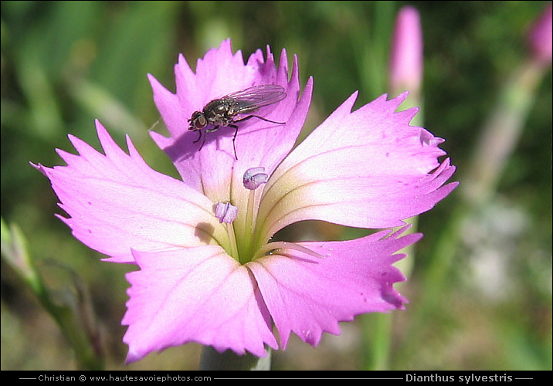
Determine whether the pink flower at pixel [236, 247] is wider than 40 mm. Yes or no?
Answer: No
Camera distance of the blurred pink flower bud at pixel [406, 52]? Use a full sentence.
Answer: From where the picture was taken, the blurred pink flower bud at pixel [406, 52] is about 77 mm away.
